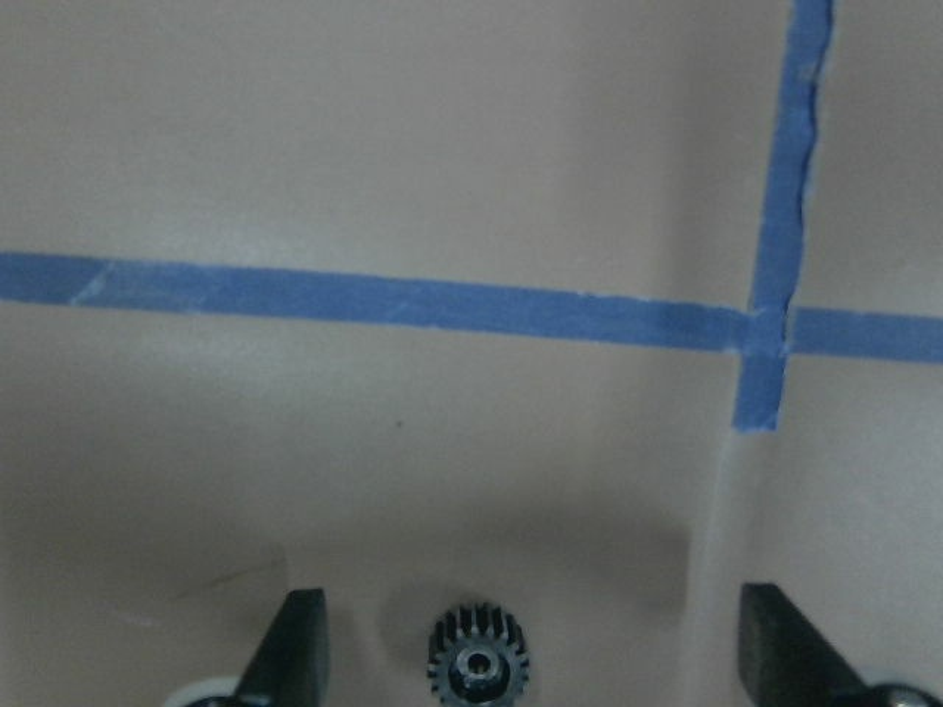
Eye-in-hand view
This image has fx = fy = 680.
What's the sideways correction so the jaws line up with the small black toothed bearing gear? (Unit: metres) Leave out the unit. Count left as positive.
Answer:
+0.011
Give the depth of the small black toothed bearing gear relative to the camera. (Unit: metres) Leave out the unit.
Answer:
0.148
